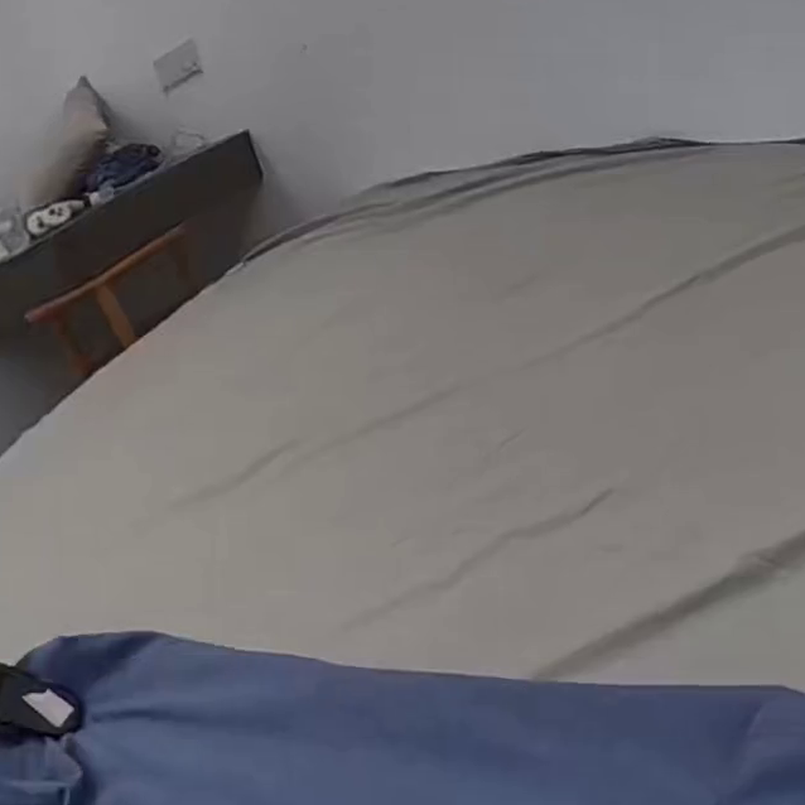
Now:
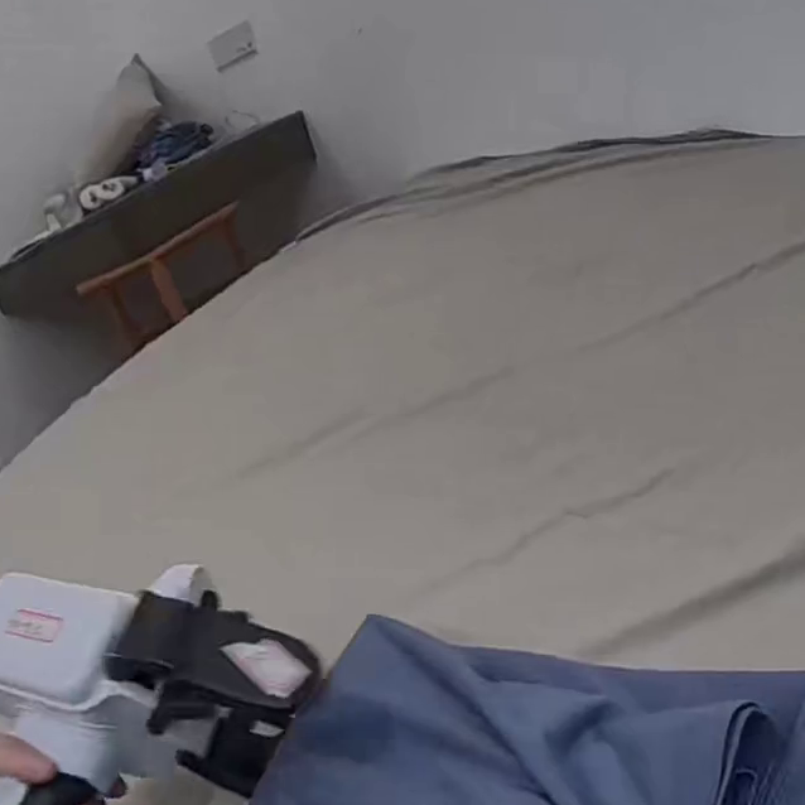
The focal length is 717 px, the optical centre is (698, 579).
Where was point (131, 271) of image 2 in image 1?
[79, 297]
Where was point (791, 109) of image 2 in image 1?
[737, 116]
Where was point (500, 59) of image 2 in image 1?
[445, 74]
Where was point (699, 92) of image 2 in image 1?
[645, 102]
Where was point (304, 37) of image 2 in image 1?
[250, 55]
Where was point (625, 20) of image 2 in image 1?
[569, 31]
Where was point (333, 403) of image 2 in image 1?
[277, 427]
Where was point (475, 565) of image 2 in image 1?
[418, 591]
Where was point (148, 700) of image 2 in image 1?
moved
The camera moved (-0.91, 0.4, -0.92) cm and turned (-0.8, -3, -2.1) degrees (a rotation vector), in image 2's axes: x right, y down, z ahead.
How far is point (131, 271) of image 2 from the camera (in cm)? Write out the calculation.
Same point in image 1: (79, 297)
Lens distortion: too large to triangulate
Estimated depth ~ 110.4 cm
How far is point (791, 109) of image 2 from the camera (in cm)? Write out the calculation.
Same point in image 1: (737, 116)
Lens distortion: too large to triangulate
Estimated depth ~ 117.3 cm
